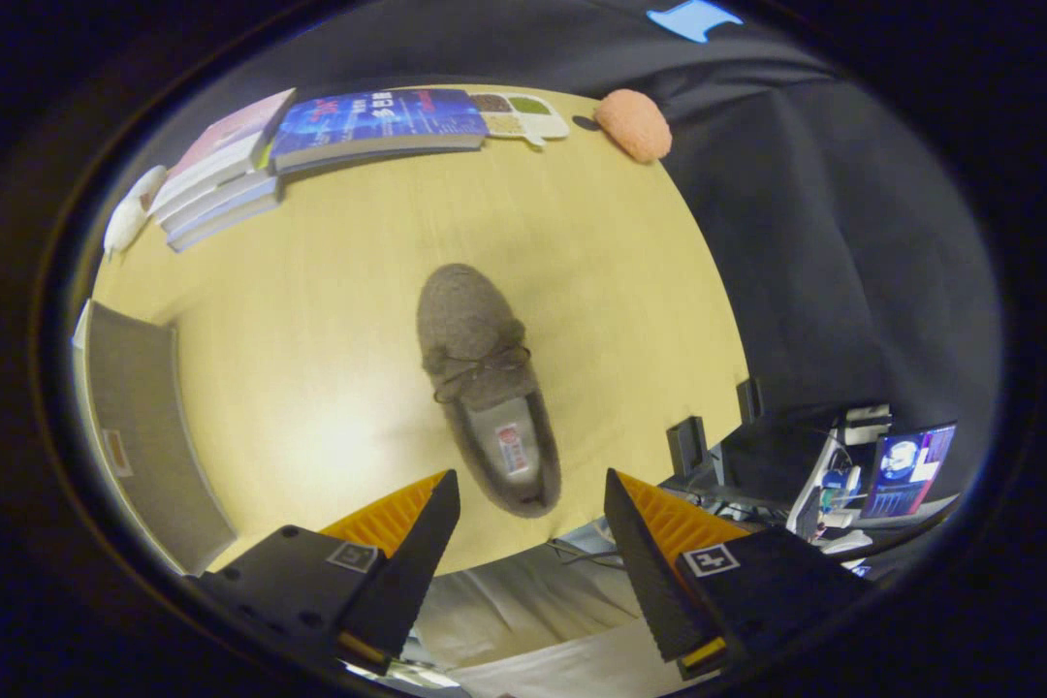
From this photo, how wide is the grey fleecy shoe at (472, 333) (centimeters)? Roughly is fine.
Approximately 7 cm.

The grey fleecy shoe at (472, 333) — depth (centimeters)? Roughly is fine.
Its depth is about 22 cm.

